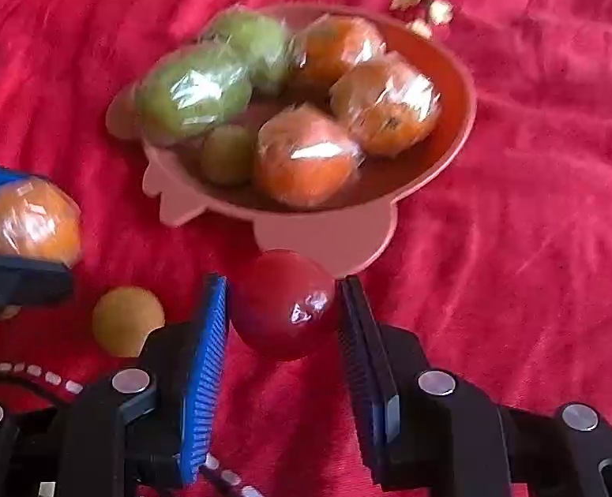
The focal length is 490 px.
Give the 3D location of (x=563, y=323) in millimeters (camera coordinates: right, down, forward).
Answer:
(82, 27, 139)

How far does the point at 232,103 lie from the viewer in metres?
0.195

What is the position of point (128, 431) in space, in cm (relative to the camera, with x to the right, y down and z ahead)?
(-2.9, 3.2, 7.4)

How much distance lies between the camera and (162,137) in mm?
191

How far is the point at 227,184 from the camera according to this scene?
0.197 meters

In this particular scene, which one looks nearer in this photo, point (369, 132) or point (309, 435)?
point (309, 435)

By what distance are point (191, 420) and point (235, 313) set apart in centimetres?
4.3

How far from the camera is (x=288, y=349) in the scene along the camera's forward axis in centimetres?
11.6

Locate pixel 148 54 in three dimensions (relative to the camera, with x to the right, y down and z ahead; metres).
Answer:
(-0.088, -0.106, 0.243)

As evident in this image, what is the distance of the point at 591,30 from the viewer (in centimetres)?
21.5

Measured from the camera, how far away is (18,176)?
0.151m

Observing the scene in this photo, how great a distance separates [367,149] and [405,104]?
0.023 m

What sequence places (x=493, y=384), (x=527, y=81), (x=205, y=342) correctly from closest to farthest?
(x=205, y=342), (x=493, y=384), (x=527, y=81)

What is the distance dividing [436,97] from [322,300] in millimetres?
106

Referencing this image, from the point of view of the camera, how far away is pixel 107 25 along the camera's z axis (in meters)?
0.262

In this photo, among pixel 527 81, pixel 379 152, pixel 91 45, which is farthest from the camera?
pixel 91 45

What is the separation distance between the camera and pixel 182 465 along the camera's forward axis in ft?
0.238

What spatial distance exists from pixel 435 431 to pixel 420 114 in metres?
0.131

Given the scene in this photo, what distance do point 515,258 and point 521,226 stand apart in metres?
0.014

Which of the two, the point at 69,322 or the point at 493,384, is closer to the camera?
the point at 493,384

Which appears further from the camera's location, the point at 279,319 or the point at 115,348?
the point at 115,348

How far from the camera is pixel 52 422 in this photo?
0.248ft

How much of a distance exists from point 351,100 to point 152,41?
0.141m
